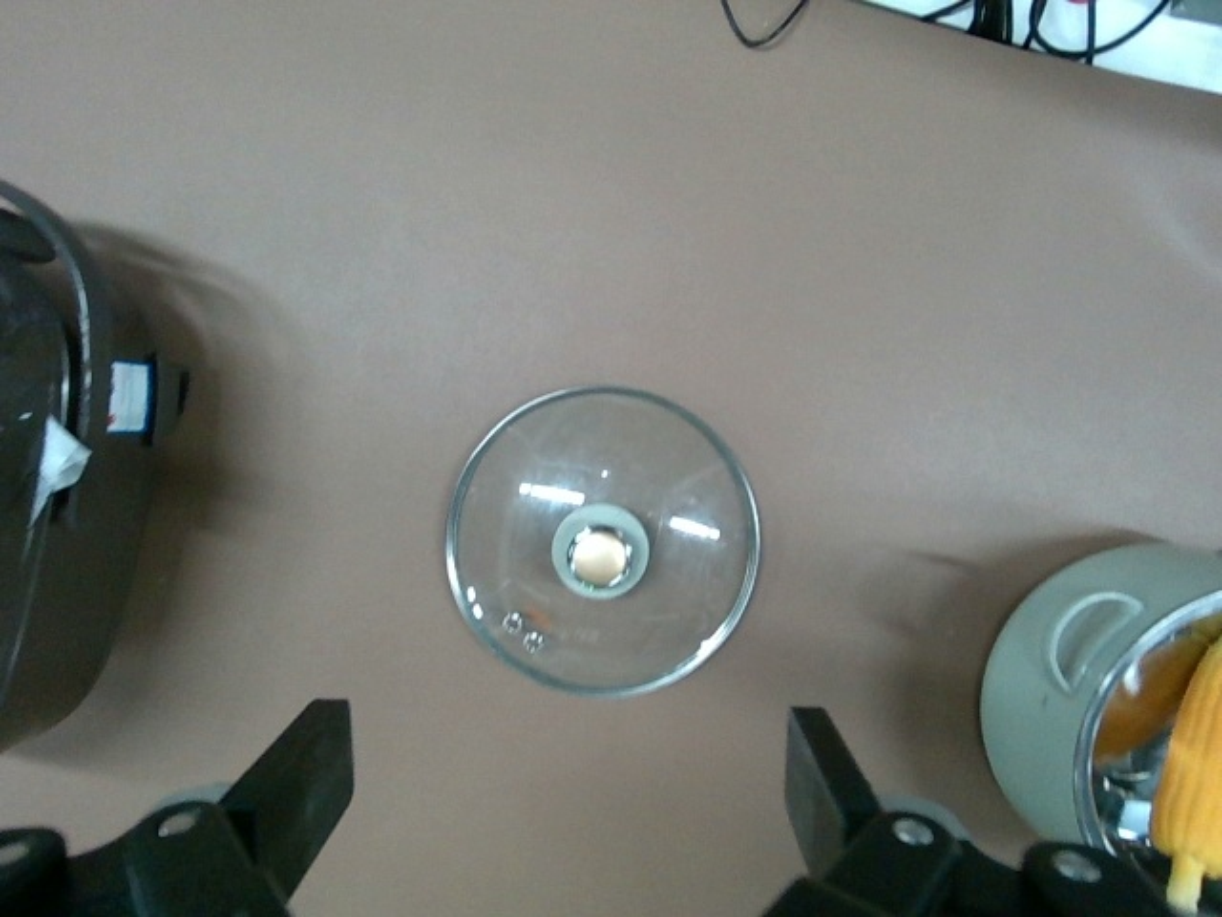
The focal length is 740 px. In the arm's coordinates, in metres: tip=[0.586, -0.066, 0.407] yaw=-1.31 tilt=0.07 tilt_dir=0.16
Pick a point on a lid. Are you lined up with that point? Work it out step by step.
Lid: at (604, 541)
Where the gripper would land: (600, 543)
Offset right in the image ≈ 0.003 m
Offset up in the image ≈ 0.001 m
Image right, in the arm's axes = (cos(yaw), sin(yaw)) = (cos(-1.31), sin(-1.31)) = (0.258, -0.966)
Image up, in the arm's axes = (-sin(yaw), cos(yaw)) = (0.966, 0.258)
Move = offset right * image right + offset up * image up = 0.003 * (0.258, -0.966) + 0.001 * (0.966, 0.258) = (0.002, -0.003) m
New position = tip + move = (0.586, -0.066) + (0.002, -0.003) = (0.588, -0.069) m
Distance to move = sqrt(0.002^2 + (-0.003)^2) = 0.004 m
Lined up (within 0.02 m)? 0.004 < 0.02, so yes
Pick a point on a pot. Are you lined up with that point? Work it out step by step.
Pot: at (1070, 669)
Where the gripper would land: (600, 543)
Offset right in the image ≈ 0.302 m
Offset up in the image ≈ -0.079 m
Image right, in the arm's axes = (cos(yaw), sin(yaw)) = (cos(-1.31), sin(-1.31)) = (0.258, -0.966)
Image up, in the arm's axes = (-sin(yaw), cos(yaw)) = (0.966, 0.258)
Move = offset right * image right + offset up * image up = 0.302 * (0.258, -0.966) + (-0.079) * (0.966, 0.258) = (0.002, -0.312) m
New position = tip + move = (0.586, -0.066) + (0.002, -0.312) = (0.588, -0.378) m
Distance to move = sqrt(0.002^2 + (-0.312)^2) = 0.312 m
Lined up (within 0.02 m)? 0.312 >= 0.02, so no
